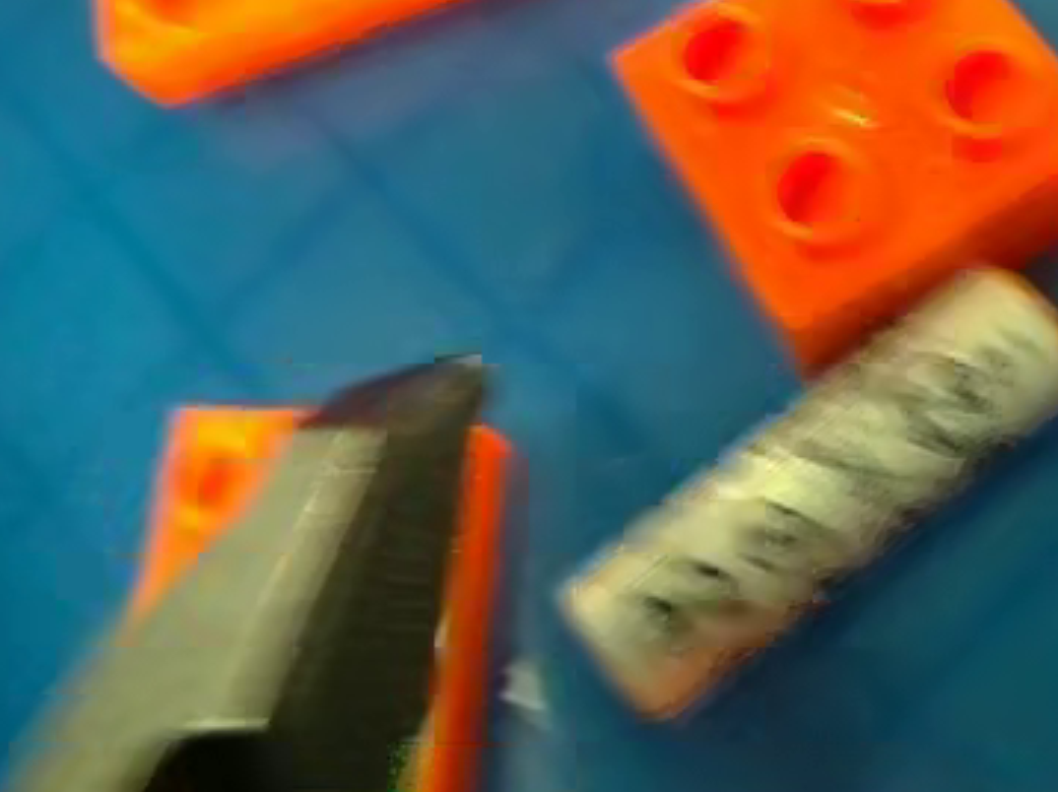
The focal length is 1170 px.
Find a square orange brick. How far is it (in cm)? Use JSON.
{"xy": [864, 116], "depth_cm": 10.4}
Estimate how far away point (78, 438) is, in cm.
13.0
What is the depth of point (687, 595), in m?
0.10
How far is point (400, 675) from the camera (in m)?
0.07
